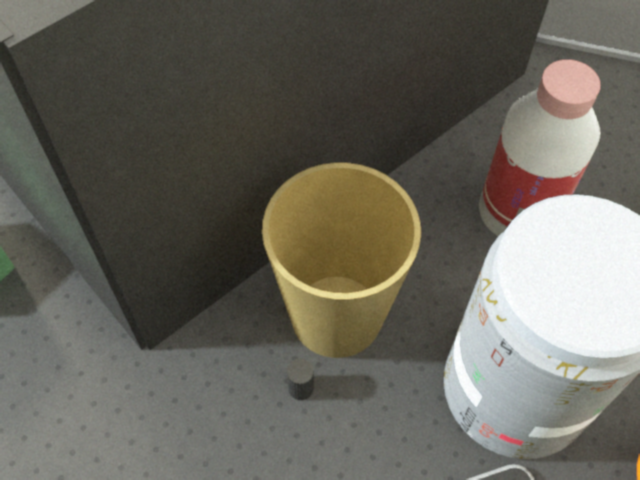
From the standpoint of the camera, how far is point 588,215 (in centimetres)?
35.8

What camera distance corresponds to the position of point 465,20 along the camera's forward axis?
1.542ft

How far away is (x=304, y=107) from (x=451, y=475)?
217mm

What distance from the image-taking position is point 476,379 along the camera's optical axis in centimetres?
40.1

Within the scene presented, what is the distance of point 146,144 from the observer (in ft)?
1.134

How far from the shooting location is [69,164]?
0.321 metres

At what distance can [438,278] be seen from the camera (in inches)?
20.10

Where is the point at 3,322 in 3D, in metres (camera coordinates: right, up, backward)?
(-0.193, -0.050, -0.494)

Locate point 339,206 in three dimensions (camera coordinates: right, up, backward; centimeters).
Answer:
(1.1, 1.9, -45.0)

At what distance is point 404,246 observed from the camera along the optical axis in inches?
16.81

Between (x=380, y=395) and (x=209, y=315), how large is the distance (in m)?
0.115

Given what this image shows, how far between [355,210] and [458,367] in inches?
4.01

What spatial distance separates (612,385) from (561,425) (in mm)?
54

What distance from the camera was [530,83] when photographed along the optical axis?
23.24 inches

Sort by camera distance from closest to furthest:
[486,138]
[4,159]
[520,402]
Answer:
[520,402], [4,159], [486,138]

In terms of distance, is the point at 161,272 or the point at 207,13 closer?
the point at 207,13

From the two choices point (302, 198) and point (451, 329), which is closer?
point (302, 198)
